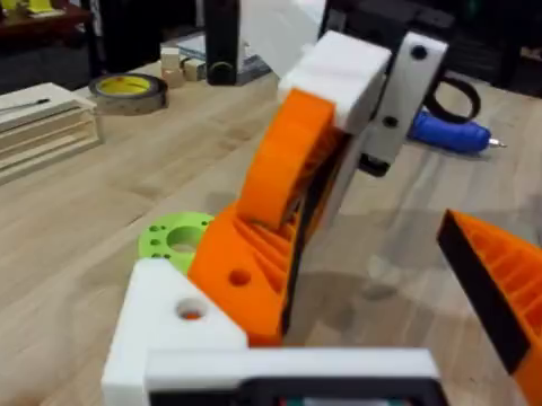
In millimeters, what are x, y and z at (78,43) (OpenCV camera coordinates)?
(-1580, -1311, 3302)

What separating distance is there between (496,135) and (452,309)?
0.413 m

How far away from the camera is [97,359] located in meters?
0.298

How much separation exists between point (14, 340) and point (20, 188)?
206 mm

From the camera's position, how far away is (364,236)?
445 millimetres

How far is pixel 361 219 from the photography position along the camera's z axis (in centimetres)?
46.8

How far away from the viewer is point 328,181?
18.9 centimetres

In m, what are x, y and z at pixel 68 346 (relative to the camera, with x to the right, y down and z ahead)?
(-0.154, 0.109, 0.303)

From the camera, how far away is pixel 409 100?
0.205m

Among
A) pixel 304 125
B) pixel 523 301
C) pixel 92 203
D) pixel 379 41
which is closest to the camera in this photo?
pixel 523 301

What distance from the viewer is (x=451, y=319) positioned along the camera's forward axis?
0.368 metres

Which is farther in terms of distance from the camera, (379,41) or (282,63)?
(282,63)

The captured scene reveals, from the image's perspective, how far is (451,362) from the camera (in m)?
0.333

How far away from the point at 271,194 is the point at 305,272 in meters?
0.253

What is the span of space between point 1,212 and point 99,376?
231mm

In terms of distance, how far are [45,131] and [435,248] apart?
0.472 metres

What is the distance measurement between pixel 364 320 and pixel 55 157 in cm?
40.1

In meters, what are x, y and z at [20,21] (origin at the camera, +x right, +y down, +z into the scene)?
(-0.793, -0.575, 1.265)

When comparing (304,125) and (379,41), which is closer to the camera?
(304,125)

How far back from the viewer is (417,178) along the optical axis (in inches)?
21.65

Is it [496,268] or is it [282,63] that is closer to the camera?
[496,268]

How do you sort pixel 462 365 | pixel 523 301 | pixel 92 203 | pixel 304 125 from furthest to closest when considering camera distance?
pixel 92 203, pixel 462 365, pixel 304 125, pixel 523 301

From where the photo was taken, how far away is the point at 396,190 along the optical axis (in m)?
0.525
